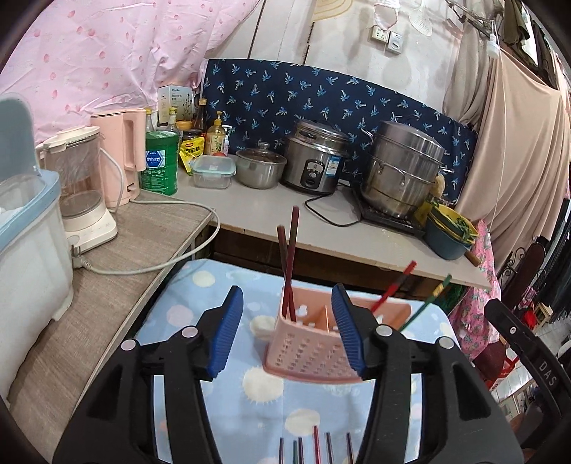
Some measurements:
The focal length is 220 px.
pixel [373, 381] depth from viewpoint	290 mm.
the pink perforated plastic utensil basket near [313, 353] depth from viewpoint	240 mm.
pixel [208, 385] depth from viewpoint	244 mm.
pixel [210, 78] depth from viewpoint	849 mm.
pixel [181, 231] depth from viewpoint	429 mm.
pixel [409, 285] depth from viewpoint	756 mm.
